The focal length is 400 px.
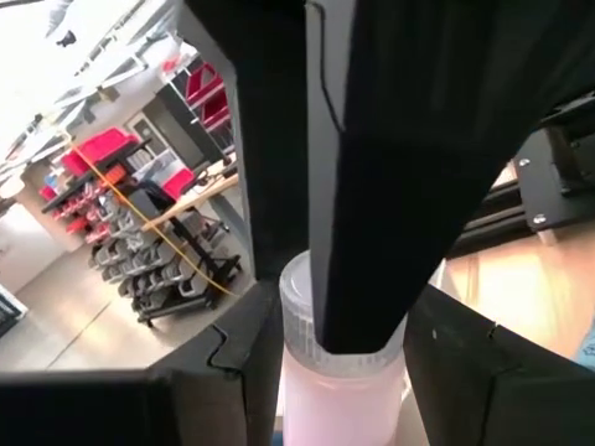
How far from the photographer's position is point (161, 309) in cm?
302.6

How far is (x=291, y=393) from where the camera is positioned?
0.112 m

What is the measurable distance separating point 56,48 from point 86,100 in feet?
1.819

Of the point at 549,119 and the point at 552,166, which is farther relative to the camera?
the point at 552,166

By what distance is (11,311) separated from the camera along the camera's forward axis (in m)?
3.900

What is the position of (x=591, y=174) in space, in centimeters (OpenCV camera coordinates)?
(23.3, -3.9, 31.0)

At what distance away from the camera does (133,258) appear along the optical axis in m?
2.758

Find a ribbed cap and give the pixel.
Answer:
(305,325)

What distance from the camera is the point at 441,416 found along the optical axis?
7.6 centimetres

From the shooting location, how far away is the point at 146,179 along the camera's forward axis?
94.81 inches

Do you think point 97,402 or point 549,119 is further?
point 549,119

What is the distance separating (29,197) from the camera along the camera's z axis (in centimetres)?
396.8

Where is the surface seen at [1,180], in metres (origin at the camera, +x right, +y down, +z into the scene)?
(-2.955, -0.426, 4.037)

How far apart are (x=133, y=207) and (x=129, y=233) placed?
28.5 centimetres

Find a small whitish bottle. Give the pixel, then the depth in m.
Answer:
(339, 384), 0.102 m

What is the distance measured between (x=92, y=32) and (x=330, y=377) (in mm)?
5147

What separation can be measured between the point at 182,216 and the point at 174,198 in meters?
0.387

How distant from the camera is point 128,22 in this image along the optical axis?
4.503 m

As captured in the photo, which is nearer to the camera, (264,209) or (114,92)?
(264,209)
